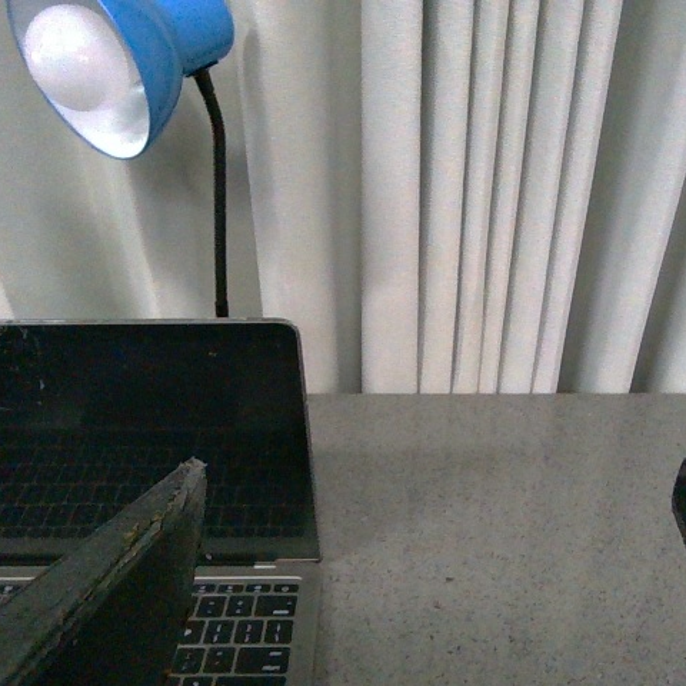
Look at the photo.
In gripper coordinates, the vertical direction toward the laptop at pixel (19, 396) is down.
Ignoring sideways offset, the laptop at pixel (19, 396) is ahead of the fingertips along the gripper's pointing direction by 17.7 cm.
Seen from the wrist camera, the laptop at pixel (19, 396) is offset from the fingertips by 20.7 cm left.
